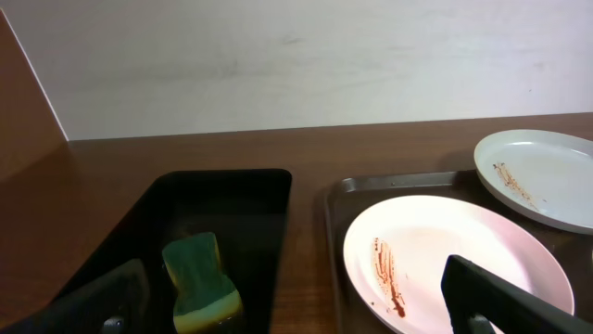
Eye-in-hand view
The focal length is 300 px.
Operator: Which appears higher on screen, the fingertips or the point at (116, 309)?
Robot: the fingertips
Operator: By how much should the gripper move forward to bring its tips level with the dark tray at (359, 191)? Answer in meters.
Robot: 0.289 meters
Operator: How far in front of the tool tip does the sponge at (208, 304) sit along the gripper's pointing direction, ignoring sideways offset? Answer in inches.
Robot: 4.0 inches
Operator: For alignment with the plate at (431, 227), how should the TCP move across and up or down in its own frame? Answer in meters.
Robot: 0.151 meters right / 0.140 meters down
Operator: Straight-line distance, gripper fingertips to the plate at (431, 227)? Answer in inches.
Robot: 11.5 inches
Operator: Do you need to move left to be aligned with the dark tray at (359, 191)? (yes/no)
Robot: no
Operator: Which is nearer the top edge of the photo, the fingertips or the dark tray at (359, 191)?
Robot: the dark tray at (359, 191)
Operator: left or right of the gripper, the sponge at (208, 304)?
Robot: left
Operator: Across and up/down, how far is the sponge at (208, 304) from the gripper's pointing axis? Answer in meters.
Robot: 0.073 meters left / 0.138 meters down
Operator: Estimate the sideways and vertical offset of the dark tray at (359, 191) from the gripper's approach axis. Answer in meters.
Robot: 0.084 meters right / 0.141 meters down
